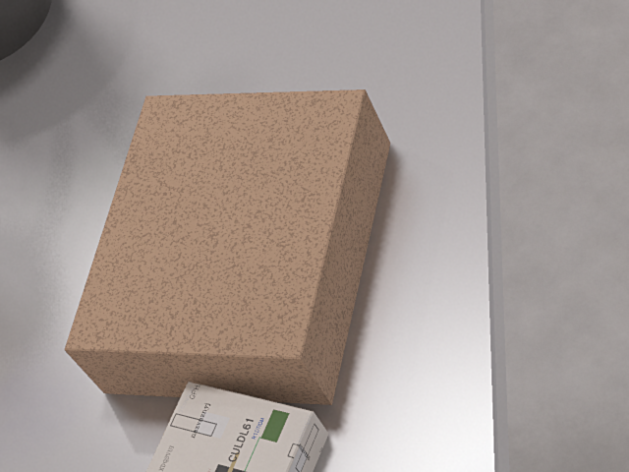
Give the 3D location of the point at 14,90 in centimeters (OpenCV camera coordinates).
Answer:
(-19.9, -9.6, 105.1)

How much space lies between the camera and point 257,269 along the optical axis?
33.01 inches

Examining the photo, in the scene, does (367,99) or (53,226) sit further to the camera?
(53,226)

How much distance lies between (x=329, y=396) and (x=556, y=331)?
1.007 meters

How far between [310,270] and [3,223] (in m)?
0.252

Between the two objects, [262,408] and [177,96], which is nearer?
[262,408]

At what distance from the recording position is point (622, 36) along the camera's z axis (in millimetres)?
2007

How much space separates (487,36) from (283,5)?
0.457 feet

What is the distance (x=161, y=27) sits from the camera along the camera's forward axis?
3.408 feet

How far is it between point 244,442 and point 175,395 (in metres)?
0.075

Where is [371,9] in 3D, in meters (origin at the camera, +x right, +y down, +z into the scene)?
(0.035, -0.141, 0.988)

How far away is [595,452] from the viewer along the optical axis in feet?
5.616

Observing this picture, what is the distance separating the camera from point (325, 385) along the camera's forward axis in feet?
2.729

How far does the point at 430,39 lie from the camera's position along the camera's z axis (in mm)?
958

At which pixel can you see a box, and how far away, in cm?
(234, 246), 85.2 cm

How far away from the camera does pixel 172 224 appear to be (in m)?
0.874

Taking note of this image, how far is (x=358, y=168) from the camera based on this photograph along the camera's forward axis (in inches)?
34.42
